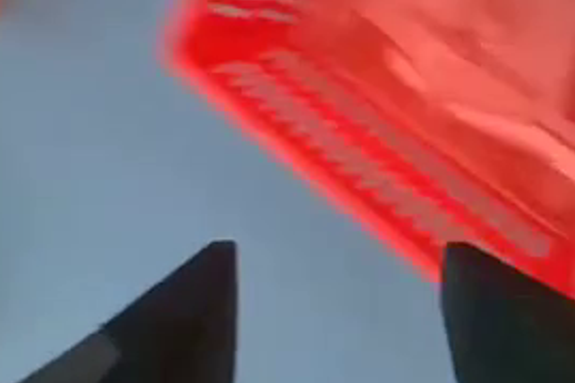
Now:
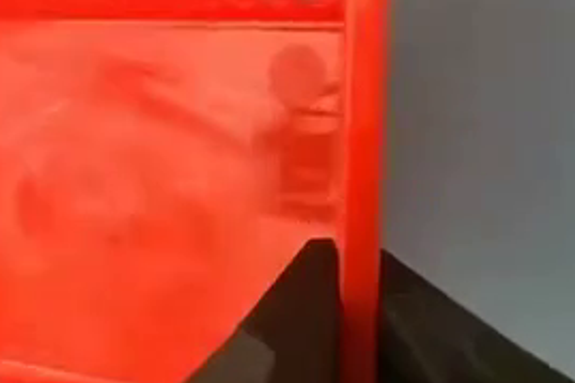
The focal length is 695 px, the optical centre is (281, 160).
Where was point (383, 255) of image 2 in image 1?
on the gripper
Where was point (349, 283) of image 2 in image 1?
on the gripper
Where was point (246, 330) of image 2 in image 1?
on the gripper
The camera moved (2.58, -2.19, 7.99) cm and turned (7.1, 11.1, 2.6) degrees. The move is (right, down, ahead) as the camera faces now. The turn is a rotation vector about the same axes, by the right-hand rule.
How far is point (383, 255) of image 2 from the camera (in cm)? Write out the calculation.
In image 1: it moves with the camera, so can't triangulate
Depth by eye ≈ 9.8 cm
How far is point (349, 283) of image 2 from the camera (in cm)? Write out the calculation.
In image 1: it moves with the camera, so can't triangulate
Depth by eye ≈ 8.1 cm
